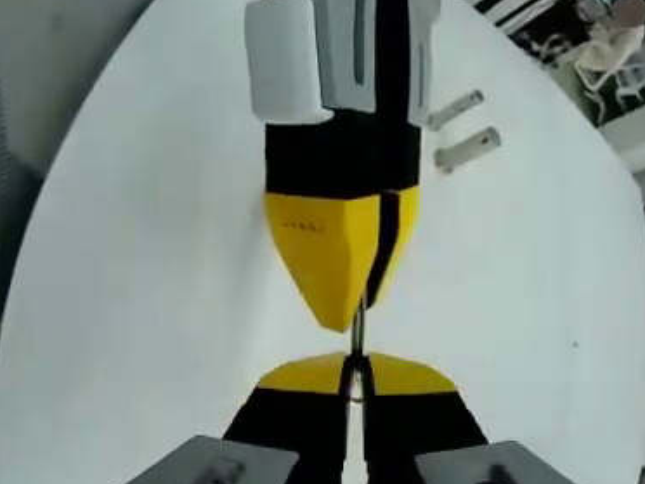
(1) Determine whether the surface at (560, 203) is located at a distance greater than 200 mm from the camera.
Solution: yes
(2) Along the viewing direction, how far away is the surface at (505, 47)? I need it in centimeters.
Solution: Roughly 47.6 cm.
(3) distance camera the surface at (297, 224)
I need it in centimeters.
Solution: 9.6 cm or so.
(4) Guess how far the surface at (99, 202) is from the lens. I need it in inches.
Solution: Somewhere near 7.4 in.
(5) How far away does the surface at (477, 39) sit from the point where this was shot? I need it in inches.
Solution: About 17.0 in from the camera.
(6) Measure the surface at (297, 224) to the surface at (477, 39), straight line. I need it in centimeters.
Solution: Around 49.4 cm.
